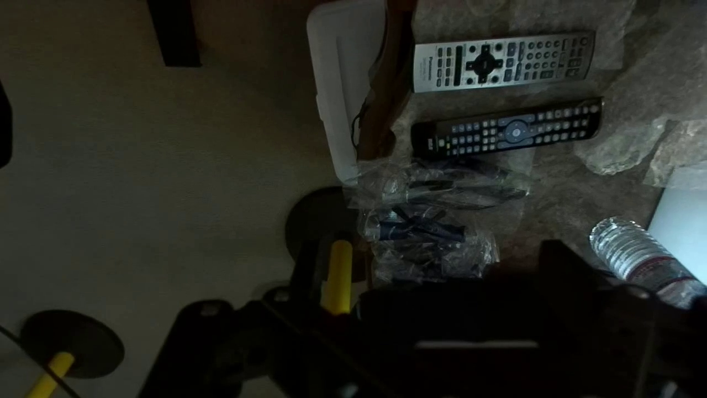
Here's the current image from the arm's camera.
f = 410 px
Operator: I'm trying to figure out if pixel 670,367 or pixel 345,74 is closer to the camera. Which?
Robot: Pixel 670,367.
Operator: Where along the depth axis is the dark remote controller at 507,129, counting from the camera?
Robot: 45.8 centimetres.
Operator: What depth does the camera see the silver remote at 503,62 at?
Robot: 42.2 centimetres.
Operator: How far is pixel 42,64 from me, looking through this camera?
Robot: 97.4 centimetres.
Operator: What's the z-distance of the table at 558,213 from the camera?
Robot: 54.1 centimetres.
